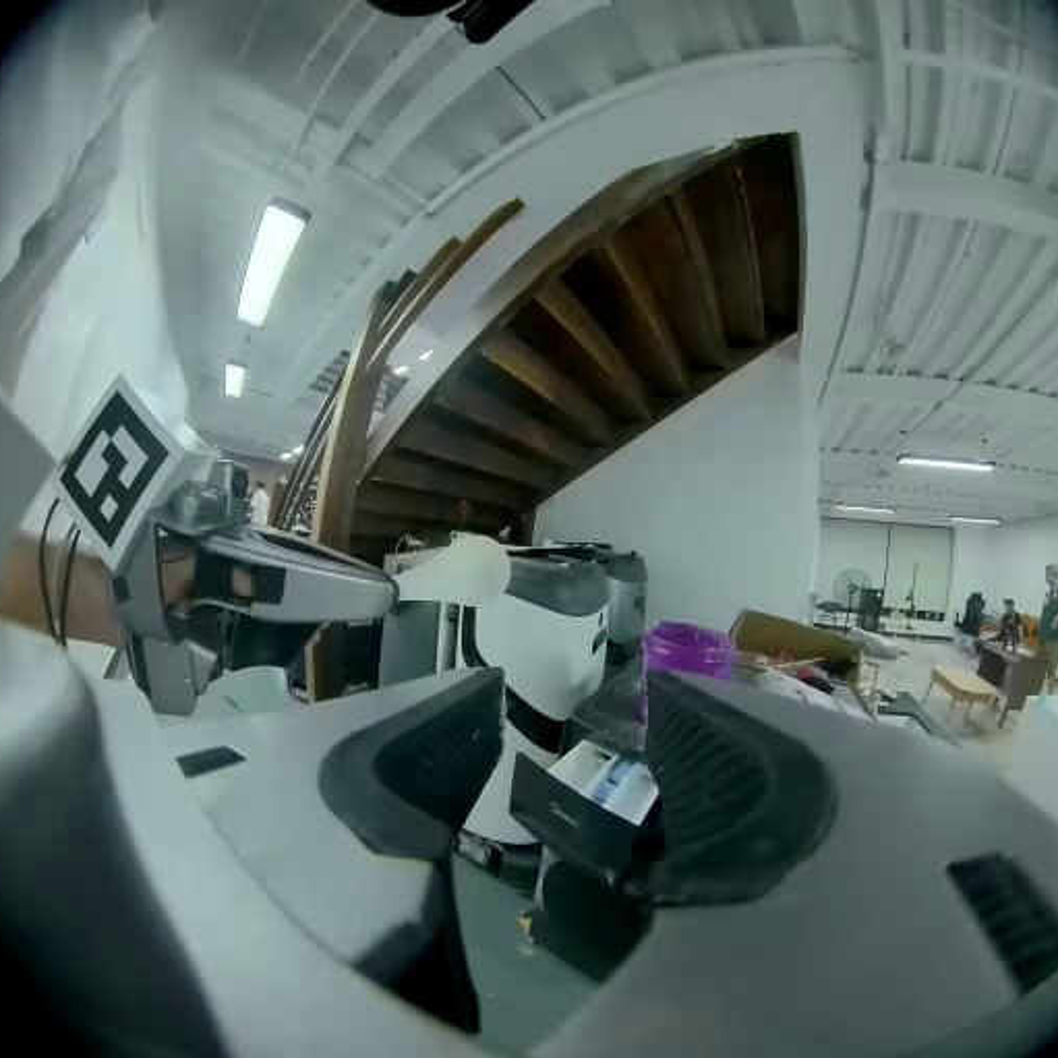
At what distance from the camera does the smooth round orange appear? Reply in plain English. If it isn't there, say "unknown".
unknown
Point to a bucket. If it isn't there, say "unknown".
686,651
